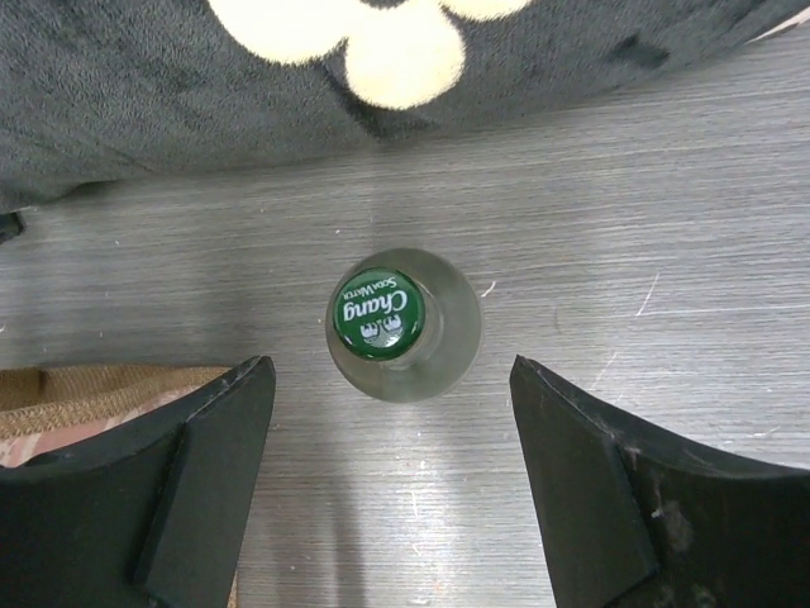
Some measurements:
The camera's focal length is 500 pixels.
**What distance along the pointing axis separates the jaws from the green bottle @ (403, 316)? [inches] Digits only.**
0.2

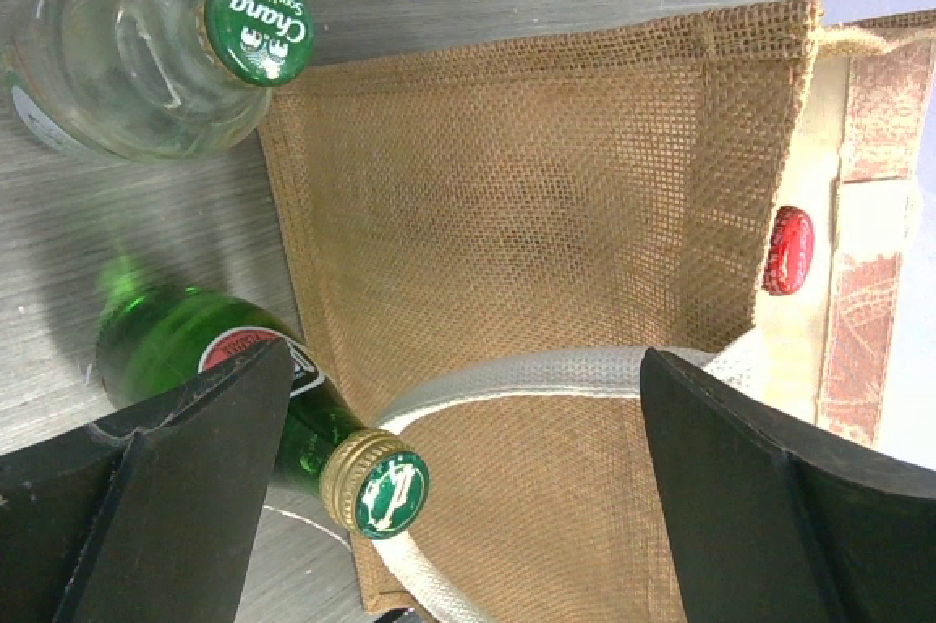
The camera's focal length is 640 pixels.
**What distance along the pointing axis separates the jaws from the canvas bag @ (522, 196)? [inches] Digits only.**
3.3

